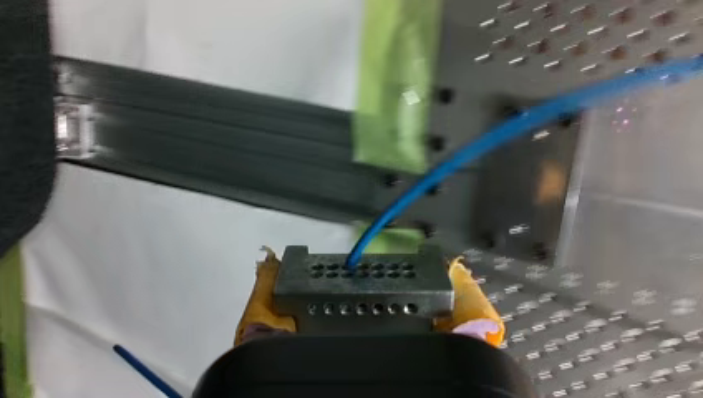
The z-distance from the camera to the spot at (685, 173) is 27 cm.
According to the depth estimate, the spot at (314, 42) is 34 cm from the camera.
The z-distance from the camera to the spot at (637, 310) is 29 cm.
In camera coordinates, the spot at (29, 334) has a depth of 55 cm.
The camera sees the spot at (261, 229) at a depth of 39 cm.
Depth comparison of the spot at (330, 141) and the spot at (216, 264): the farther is the spot at (216, 264).
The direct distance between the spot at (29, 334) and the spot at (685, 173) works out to 63 cm.
